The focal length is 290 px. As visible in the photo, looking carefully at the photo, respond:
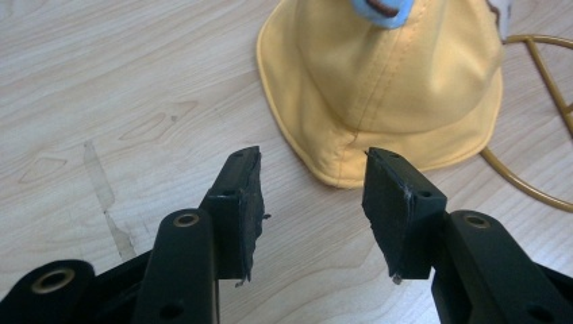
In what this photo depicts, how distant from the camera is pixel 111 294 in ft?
0.204

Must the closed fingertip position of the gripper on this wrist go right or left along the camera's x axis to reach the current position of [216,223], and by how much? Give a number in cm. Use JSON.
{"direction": "left", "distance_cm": 2.8}

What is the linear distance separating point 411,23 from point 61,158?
9.24 inches

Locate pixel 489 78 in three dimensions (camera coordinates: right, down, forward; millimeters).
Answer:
(114, -47, 164)

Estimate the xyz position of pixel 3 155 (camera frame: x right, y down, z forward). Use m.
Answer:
(-0.200, -0.005, 0.206)

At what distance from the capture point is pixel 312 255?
0.596ft

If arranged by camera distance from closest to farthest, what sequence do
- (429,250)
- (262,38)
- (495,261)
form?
1. (495,261)
2. (429,250)
3. (262,38)

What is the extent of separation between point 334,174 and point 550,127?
17.8 cm

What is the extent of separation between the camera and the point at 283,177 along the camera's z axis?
202 mm

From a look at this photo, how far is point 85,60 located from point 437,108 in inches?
10.50

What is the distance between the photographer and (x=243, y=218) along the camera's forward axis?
0.079m

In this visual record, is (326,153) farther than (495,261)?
Yes

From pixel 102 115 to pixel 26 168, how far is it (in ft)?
0.197

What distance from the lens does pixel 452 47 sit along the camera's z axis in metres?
0.150

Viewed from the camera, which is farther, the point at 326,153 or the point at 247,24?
the point at 247,24

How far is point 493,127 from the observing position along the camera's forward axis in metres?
0.219

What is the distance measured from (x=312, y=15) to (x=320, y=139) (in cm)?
7.1

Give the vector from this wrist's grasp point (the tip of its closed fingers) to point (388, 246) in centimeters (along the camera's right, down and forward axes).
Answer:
(2.0, 1.7, -2.8)

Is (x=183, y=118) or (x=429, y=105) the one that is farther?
(x=183, y=118)

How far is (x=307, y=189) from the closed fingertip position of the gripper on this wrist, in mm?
86

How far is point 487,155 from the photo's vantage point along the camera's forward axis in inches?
8.12

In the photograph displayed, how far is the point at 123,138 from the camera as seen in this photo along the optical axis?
0.698ft

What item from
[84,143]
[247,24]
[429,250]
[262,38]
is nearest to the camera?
[429,250]

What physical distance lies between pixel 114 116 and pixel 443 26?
0.737 ft

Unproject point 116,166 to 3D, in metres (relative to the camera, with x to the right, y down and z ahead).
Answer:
(-0.119, 0.003, 0.204)

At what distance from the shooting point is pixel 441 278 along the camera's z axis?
0.071 meters

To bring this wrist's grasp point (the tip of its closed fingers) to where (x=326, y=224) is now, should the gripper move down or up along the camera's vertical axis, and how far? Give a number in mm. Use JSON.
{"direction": "down", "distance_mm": 33}
